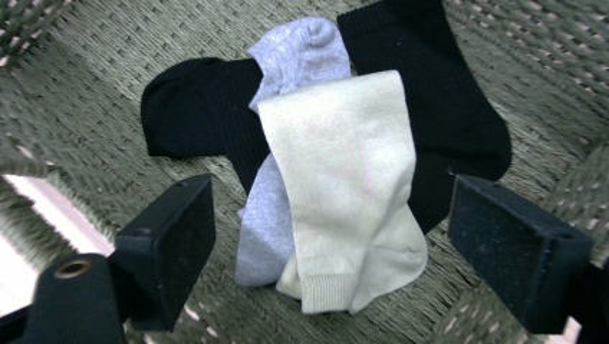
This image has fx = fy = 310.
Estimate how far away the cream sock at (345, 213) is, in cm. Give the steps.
True span ≈ 13.9 cm
Endpoints: (329, 81), (357, 310)
Apparent span = √((357 - 329)² + (310 - 81)²) = 231 px
Depth = focal length · true span / apparent span = 310 · 13.9 / 231 = 18.7 cm
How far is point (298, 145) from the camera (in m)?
0.173
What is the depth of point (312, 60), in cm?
21.4
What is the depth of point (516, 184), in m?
0.207
